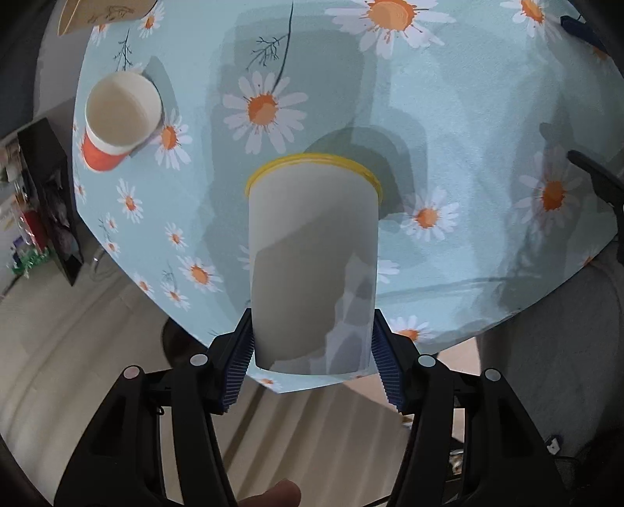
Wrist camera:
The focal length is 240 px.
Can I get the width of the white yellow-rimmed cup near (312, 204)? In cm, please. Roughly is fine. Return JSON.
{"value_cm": 5}

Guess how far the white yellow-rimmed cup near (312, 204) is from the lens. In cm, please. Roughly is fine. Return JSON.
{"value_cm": 9}

